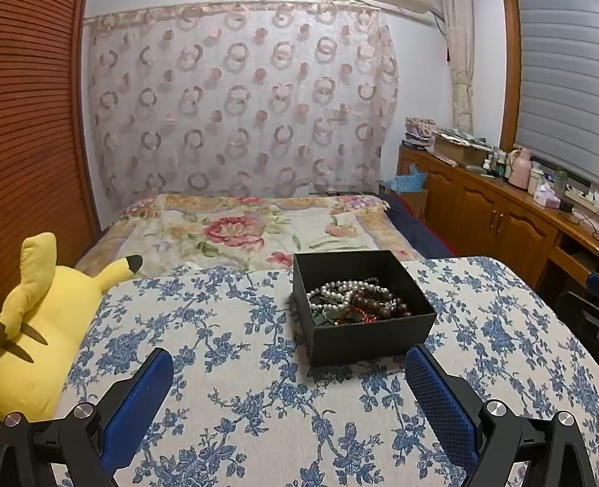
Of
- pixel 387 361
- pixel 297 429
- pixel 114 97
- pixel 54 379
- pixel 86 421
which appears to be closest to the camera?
pixel 86 421

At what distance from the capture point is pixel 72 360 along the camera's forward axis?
0.38 m

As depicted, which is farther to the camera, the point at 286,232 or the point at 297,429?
the point at 286,232

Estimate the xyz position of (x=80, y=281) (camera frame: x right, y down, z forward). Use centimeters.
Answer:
(-48.0, 7.4, 49.9)

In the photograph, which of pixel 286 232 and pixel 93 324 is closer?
pixel 93 324

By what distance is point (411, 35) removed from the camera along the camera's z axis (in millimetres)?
1780

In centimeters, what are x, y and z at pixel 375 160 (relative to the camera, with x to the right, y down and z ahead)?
(61.0, -67.5, 221.9)

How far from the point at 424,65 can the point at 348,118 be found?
0.87 m

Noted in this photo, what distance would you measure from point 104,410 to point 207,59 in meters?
2.17

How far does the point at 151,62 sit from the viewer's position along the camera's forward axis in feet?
5.09

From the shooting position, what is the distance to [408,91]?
6.663 ft

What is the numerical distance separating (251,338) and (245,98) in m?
1.95

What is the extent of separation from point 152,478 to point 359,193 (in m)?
2.30

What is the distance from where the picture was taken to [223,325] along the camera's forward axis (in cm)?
31.3

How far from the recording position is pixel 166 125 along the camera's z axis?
1.80 m

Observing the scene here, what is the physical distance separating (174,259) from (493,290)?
0.92 meters

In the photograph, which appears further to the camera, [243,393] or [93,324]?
[93,324]

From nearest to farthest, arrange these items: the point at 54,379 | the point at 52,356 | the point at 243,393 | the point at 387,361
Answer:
the point at 243,393 < the point at 387,361 < the point at 54,379 < the point at 52,356

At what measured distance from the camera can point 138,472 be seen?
0.489 ft

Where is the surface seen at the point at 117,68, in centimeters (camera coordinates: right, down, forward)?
(-127.3, -129.1, 149.5)

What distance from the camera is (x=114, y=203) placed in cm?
193.9

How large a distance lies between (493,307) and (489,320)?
0.04 meters

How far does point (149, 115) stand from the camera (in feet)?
5.68
